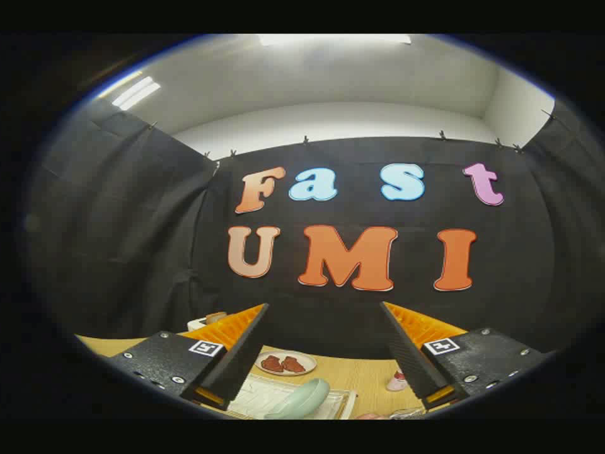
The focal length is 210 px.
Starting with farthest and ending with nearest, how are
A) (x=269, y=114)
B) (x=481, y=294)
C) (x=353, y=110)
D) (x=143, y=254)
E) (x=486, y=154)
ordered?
(x=269, y=114), (x=353, y=110), (x=143, y=254), (x=486, y=154), (x=481, y=294)

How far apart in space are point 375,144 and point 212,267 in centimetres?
98.7

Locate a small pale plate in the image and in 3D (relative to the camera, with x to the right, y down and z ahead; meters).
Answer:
[285, 364], at (-0.068, 0.525, 0.544)

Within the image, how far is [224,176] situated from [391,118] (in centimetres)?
102.4

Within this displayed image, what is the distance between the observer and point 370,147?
0.784m

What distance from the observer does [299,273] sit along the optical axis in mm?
752

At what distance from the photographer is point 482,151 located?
1.895 feet

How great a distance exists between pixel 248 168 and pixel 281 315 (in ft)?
2.717

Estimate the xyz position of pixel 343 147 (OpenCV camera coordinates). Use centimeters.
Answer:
(17.5, -40.5, 83.6)

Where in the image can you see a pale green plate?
(300,400)

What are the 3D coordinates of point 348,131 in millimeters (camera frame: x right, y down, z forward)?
(236, -598, 993)

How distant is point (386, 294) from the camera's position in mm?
609

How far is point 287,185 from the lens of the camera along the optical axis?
0.891 m

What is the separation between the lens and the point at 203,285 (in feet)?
2.946

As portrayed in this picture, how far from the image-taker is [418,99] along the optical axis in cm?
93.2

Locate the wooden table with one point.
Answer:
(361, 375)

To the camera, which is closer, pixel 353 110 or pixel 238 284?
pixel 238 284

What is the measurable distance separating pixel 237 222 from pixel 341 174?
527 mm

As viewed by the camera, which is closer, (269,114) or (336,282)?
(336,282)

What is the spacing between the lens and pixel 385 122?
0.947 meters
